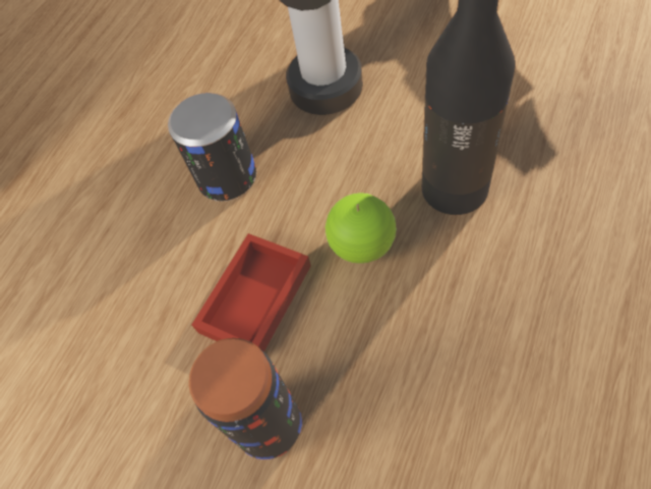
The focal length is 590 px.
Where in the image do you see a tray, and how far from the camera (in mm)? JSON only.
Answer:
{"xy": [252, 292], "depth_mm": 632}

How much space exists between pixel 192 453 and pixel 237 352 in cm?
17.5

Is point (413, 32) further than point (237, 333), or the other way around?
point (413, 32)

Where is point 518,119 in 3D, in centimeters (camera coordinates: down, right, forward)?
(-15.0, 23.2, 71.2)

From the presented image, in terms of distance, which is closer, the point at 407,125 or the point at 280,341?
the point at 280,341

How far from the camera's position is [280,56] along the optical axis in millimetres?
815

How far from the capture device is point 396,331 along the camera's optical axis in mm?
595

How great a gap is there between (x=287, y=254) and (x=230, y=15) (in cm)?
43.5

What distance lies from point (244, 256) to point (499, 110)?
30.0cm

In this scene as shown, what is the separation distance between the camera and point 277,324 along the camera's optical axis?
0.61 metres

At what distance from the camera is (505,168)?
2.225ft

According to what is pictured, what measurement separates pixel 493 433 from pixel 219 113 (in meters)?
0.42

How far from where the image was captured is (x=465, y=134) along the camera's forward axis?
1.768ft

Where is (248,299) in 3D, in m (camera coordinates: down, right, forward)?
(0.058, -0.082, 0.629)

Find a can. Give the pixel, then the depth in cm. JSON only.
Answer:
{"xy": [213, 146], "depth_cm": 61.4}

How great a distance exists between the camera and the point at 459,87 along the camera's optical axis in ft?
1.62

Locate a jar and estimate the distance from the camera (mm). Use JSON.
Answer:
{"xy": [245, 397], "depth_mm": 422}

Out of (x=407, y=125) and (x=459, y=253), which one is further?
(x=407, y=125)

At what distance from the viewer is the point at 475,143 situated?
0.55m

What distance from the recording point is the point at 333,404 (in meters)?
0.56
